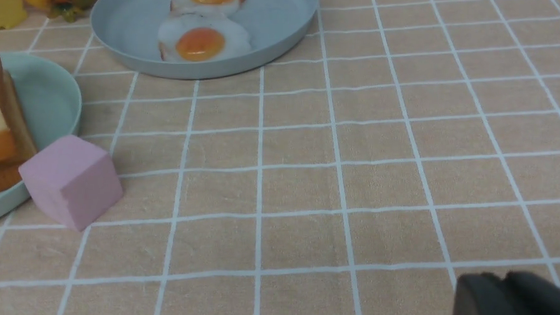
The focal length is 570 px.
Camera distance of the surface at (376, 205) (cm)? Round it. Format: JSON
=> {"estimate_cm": 32}
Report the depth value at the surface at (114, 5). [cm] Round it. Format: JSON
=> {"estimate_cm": 50}
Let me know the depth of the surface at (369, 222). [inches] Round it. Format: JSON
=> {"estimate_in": 12}
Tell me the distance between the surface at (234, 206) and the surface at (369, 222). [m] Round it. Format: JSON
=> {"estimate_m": 0.08}
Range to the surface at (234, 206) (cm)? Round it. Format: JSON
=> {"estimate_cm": 32}
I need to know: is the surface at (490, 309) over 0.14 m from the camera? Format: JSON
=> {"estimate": false}
